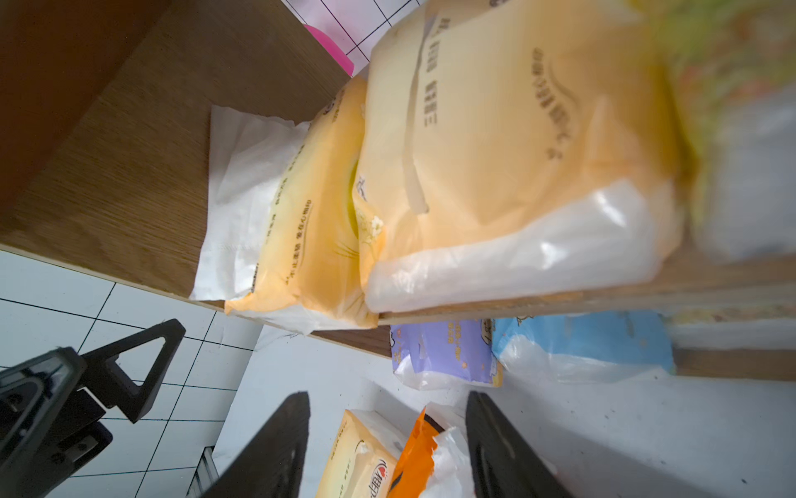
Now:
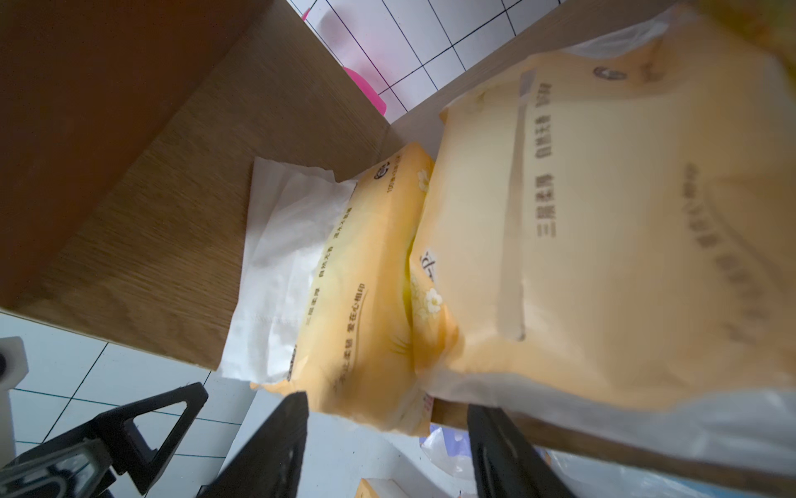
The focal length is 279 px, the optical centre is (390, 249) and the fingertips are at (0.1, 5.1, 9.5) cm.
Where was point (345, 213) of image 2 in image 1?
[299, 150]
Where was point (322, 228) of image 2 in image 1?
[280, 167]
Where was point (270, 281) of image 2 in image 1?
[233, 215]
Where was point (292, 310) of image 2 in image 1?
[254, 237]
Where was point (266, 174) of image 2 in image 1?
[224, 120]
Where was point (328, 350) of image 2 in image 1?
[282, 259]
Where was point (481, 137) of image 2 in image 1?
[394, 64]
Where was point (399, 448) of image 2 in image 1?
[379, 384]
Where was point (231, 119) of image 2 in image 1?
[184, 69]
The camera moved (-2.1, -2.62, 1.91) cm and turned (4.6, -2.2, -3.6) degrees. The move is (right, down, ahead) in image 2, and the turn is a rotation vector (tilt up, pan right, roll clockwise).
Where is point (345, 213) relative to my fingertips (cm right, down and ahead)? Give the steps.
Match in image 1: (299, 150)
Lens distortion: small, but non-square pixels can throw off triangulation
Depth by eye ≈ 15.2 cm
Right of the camera ≈ -2.4 cm
Down from the camera ≈ -1.8 cm
From the fingertips = (right, down, depth) - fingertips = (-2.4, -1.8, 15.2) - (0.1, 5.1, 9.5) = (-2.5, -6.9, 5.7) cm
Would the fingertips close on that exact spot? no
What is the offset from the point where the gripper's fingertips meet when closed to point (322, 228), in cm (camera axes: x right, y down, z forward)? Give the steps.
Match in image 1: (280, 167)
Lens distortion: small, but non-square pixels can throw off triangulation
Depth by eye ≈ 15.3 cm
Right of the camera = (x - centre x) · depth / focal length = (322 - 390) · 15.3 / 279 = -3.7 cm
Down from the camera = (y - centre y) · depth / focal length = (228 - 249) · 15.3 / 279 = -1.2 cm
From the fingertips = (right, down, depth) - fingertips = (-3.7, -1.2, 15.3) - (0.1, 5.1, 9.5) = (-3.8, -6.3, 5.8) cm
Would the fingertips close on that exact spot? no
